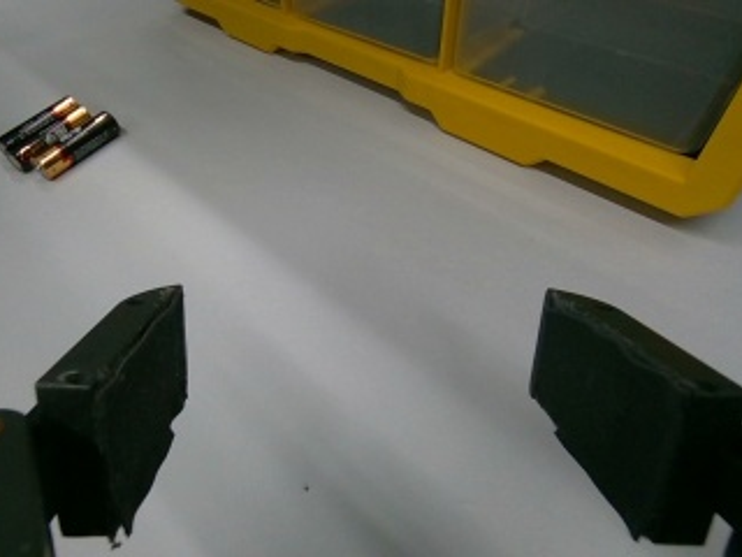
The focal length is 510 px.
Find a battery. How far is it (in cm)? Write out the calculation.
Location: (100, 133)
Edges: (43, 171), (115, 119)
Apparent size = √((115 - 43)² + (171 - 119)²) = 89 px
True size ≈ 4.8 cm
Depth = focal length · true size / apparent size = 510 · 4.8 / 89 = 27.5 cm
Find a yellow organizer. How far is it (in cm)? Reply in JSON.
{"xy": [641, 91], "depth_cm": 19.7}
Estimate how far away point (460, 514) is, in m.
0.141
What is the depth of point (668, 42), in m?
0.182
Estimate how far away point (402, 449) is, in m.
0.155
